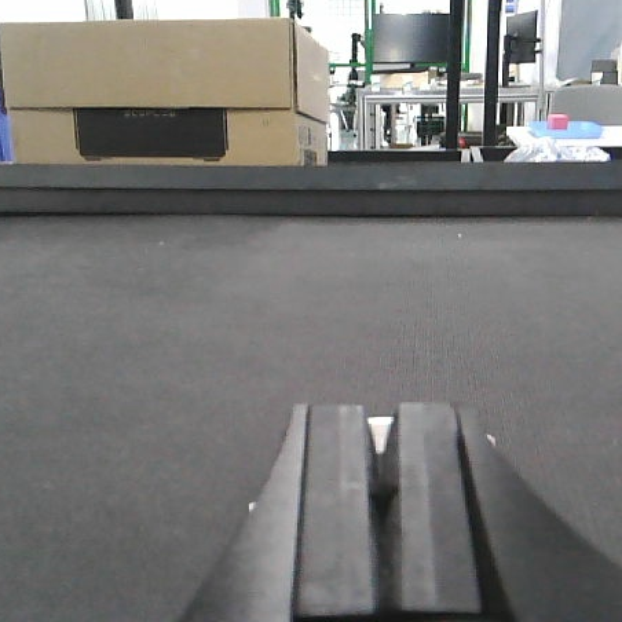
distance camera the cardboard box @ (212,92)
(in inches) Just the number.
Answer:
40.0
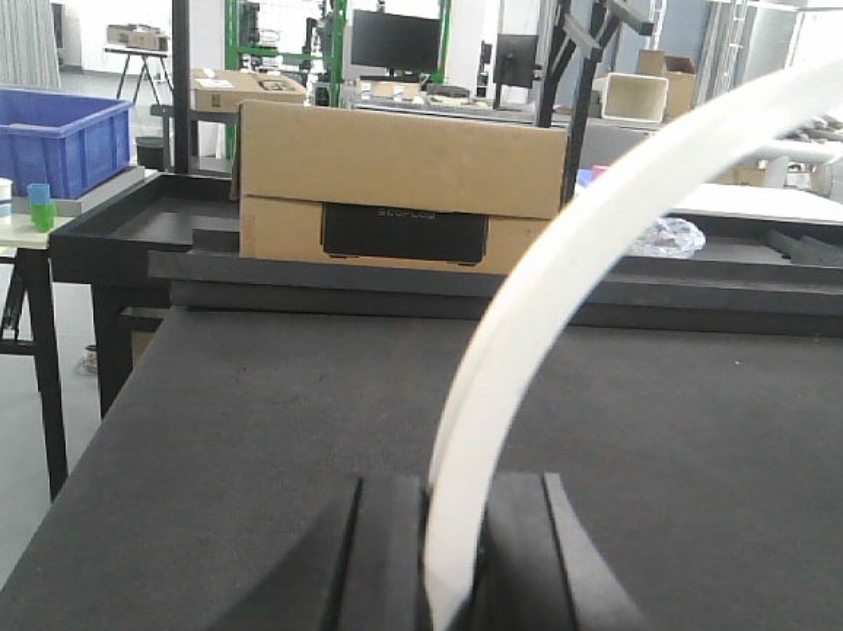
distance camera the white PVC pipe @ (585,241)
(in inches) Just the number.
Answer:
3.6
